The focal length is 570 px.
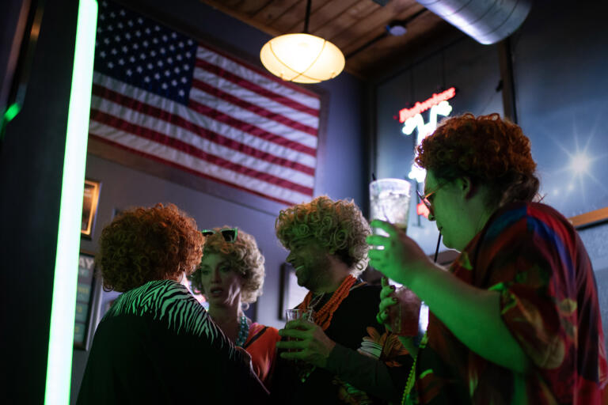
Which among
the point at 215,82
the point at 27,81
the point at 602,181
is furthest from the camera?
the point at 215,82

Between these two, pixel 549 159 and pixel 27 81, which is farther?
pixel 549 159

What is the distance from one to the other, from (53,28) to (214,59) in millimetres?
2801

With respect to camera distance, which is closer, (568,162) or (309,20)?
(568,162)

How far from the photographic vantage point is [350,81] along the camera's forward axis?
6.50 m

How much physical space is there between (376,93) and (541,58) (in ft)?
6.68

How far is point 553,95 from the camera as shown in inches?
186

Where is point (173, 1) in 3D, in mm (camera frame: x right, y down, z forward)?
(-1176, -1812, 5145)

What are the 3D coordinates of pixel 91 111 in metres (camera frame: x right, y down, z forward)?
(-1.63, -0.70, 4.36)

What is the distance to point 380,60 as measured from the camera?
6.43m

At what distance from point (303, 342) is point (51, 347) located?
1.14m

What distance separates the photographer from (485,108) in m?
5.32

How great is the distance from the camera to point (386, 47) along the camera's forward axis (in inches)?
244

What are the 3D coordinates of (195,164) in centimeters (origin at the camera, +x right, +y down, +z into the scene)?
(-92, -32, 486)

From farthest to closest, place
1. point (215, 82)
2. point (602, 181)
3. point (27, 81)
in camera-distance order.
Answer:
point (215, 82), point (602, 181), point (27, 81)

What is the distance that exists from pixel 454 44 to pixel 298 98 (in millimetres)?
1691

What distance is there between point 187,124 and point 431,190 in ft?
12.8

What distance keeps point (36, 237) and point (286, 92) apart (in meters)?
3.77

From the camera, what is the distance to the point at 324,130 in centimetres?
595

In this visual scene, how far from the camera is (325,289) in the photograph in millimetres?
2104

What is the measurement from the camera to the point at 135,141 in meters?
4.53

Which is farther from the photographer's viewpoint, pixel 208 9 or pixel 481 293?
pixel 208 9

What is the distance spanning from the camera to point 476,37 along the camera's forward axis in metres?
4.33
